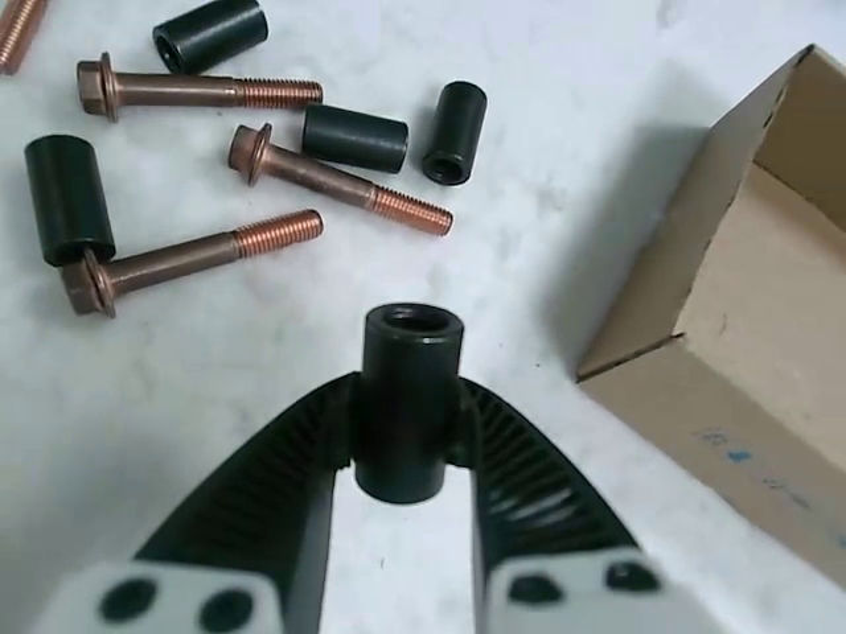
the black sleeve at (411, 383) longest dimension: 1.7 inches
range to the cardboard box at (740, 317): 8.9 inches
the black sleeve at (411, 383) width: 0.9 inches
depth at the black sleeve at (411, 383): 4.5 inches
